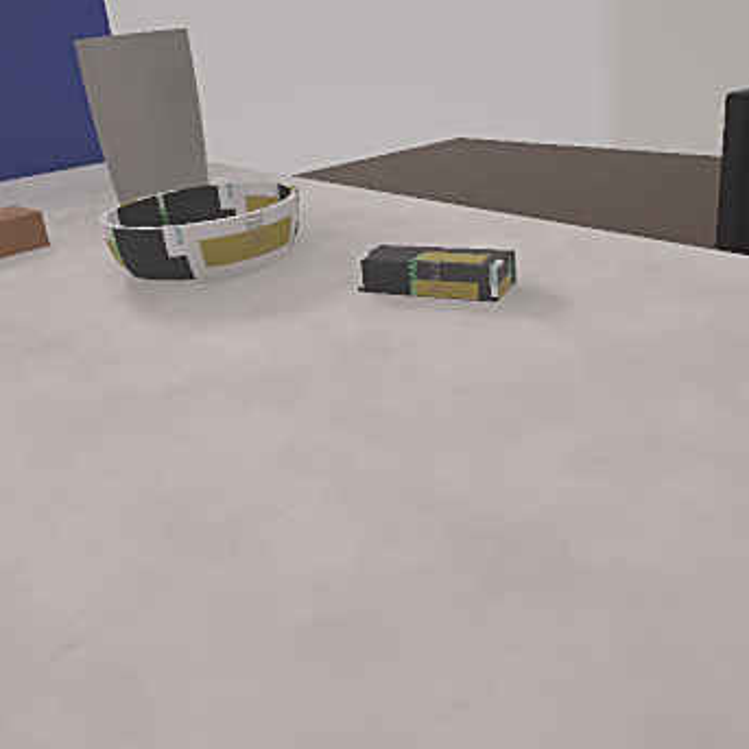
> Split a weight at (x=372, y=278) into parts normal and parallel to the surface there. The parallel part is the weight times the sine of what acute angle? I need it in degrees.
About 90°.
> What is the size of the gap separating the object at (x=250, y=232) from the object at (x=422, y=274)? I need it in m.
About 0.07 m.
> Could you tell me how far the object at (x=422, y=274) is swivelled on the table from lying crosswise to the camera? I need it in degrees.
About 27°.
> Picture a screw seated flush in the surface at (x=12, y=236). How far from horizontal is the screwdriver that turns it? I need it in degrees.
About 0°.
